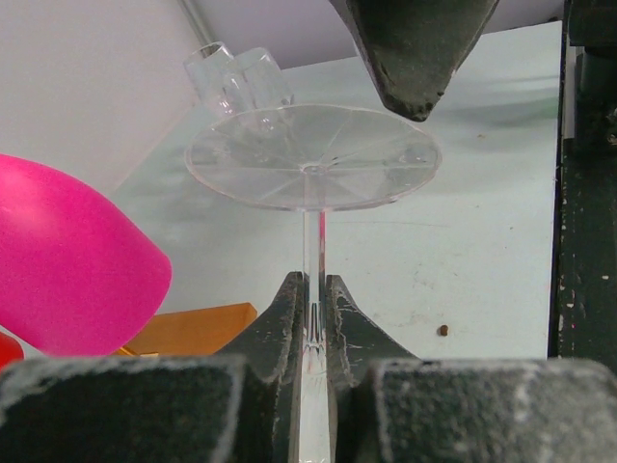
Question: what depth is pixel [18, 255] at
Reply in plain English.
Answer: Estimated at 7.1 inches.

Question: In this photo, does pixel [43, 289] lie less than 3 inches from the point the shot was taken from?
Answer: no

Question: How far do you reckon pixel [90, 40] is from pixel [43, 289]? Reply in plain English.
Answer: Approximately 28.3 inches.

Question: Taking pixel [178, 256] as the closer one, how much farther is pixel [145, 113]? Reply in plain English.
Answer: 11.6 inches.

Question: Relative to the camera, is pixel [90, 40] nearer than pixel [274, 24]?
Answer: yes

Question: Find the distance between pixel [107, 150] and the camera. Reply in plain English.
Answer: Somewhere near 30.7 inches.

